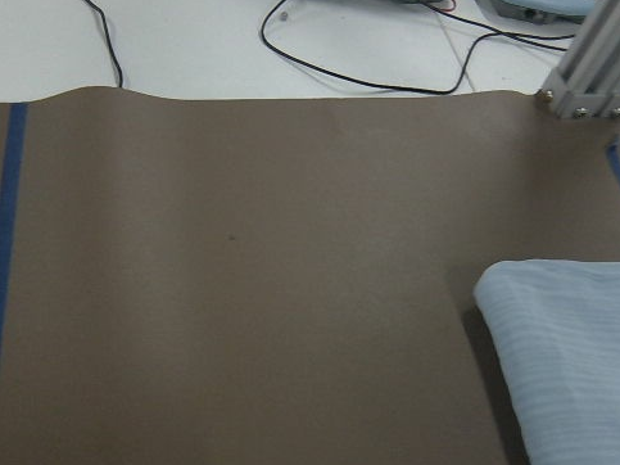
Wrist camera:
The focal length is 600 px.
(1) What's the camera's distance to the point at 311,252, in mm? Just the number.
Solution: 341
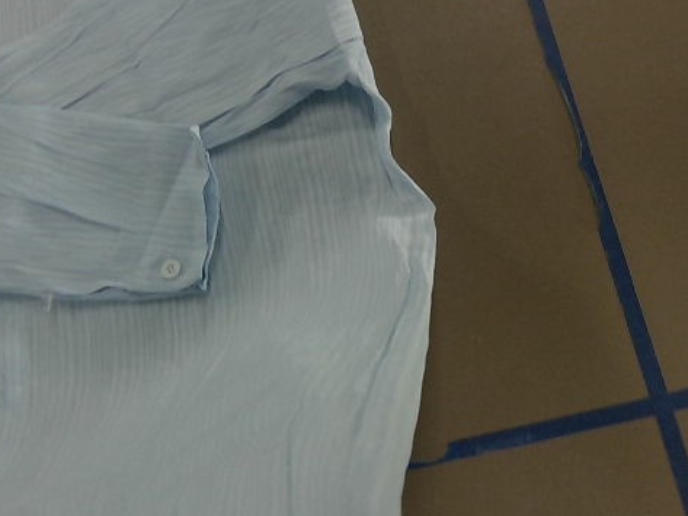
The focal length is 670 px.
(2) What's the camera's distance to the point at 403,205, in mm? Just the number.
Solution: 399
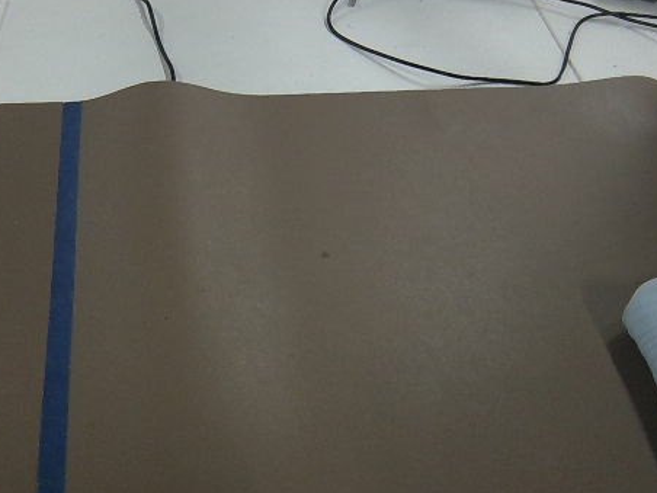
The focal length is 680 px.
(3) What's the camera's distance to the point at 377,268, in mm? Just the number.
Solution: 323
